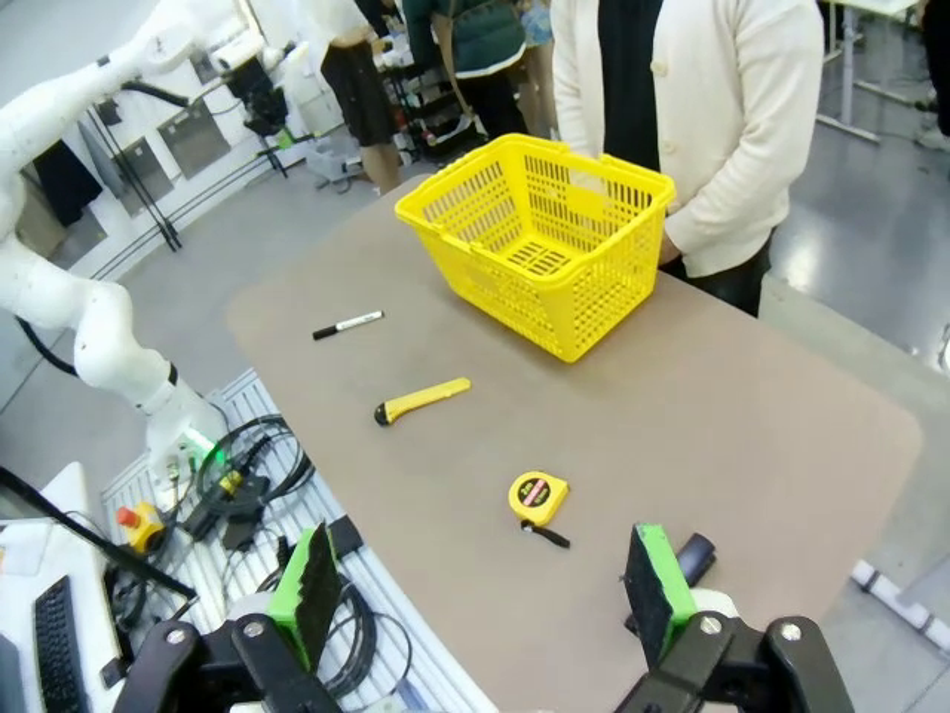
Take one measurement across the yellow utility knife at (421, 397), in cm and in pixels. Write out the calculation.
Physical size ≈ 14.1 cm
Opposite edges: (375, 418), (464, 379)
Size in pixels = √((464 - 375)² + (418 - 379)²) = 97 px
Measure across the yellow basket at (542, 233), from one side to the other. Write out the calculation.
Physical size ≈ 27.4 cm
Opposite edges: (485, 310), (581, 158)
Size in pixels = √((581 - 485)² + (310 - 158)²) = 180 px
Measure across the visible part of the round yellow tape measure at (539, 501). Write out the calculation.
Physical size ≈ 7.4 cm
Opposite edges: (539, 471), (539, 534)
Size in pixels = 534 - 471 = 63 px
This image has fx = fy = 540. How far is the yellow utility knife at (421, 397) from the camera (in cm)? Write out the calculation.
Depth = focal length · physical size / size in pixels = 540 · 14.1 / 97 = 78.5 cm
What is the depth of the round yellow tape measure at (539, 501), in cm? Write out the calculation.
Depth = focal length · physical size / size in pixels = 540 · 7.4 / 63 = 63.4 cm
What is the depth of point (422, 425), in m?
0.75
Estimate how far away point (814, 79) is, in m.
0.52
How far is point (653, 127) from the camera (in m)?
0.74
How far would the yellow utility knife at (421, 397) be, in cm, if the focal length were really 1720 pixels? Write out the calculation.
Depth = focal length · physical size / size in pixels = 1720 · 14.1 / 97 = 250.0 cm
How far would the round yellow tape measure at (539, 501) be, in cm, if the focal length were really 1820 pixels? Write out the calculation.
Depth = focal length · physical size / size in pixels = 1820 · 7.4 / 63 = 213.8 cm
